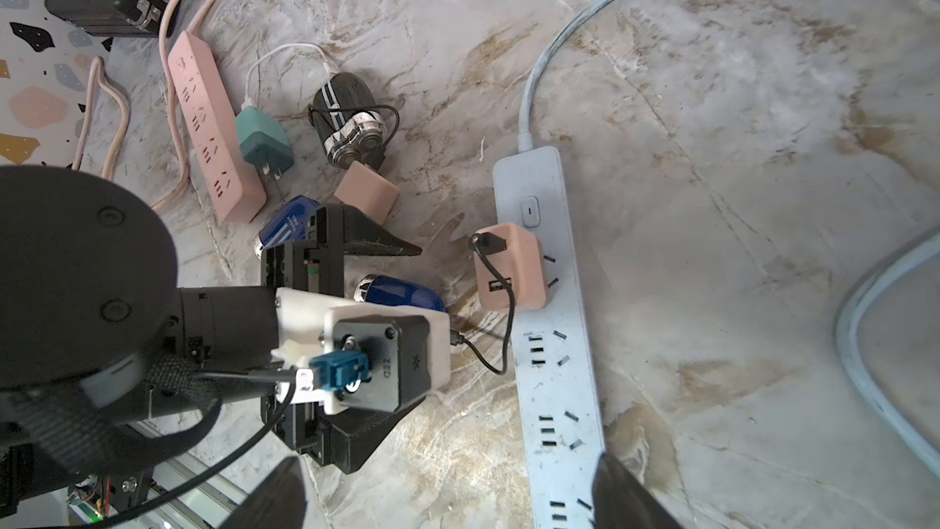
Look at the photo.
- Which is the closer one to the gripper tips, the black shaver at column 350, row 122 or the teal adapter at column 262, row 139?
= black shaver
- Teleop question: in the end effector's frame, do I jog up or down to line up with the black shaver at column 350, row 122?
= up
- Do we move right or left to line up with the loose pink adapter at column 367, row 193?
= left
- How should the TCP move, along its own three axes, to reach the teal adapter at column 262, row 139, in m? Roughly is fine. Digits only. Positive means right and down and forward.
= (-0.17, -0.03, 0.28)
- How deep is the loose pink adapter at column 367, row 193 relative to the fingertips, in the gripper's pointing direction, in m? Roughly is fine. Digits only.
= 0.22
